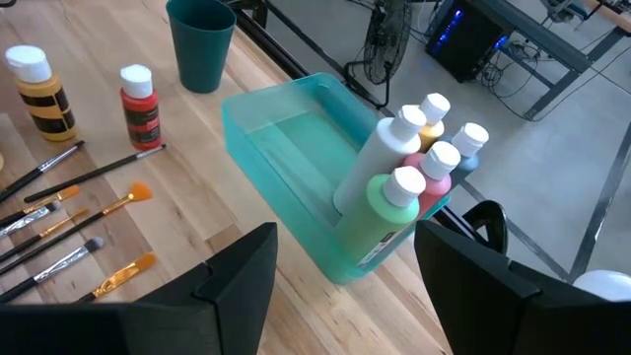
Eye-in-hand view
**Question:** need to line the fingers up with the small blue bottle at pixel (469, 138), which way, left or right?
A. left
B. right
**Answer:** B

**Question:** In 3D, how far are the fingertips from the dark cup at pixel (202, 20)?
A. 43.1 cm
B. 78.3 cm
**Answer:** A

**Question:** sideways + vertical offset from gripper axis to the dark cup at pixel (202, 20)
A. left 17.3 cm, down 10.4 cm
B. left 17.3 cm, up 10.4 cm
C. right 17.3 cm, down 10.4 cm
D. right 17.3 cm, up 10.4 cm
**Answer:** B

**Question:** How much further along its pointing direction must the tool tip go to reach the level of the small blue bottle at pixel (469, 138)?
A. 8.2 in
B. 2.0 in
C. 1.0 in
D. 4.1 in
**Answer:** A

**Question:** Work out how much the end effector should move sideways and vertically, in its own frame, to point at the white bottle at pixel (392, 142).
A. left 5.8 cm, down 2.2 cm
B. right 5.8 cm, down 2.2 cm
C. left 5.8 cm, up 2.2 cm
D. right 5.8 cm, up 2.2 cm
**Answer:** B

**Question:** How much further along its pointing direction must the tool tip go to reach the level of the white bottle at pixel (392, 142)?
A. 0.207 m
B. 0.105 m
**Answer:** A

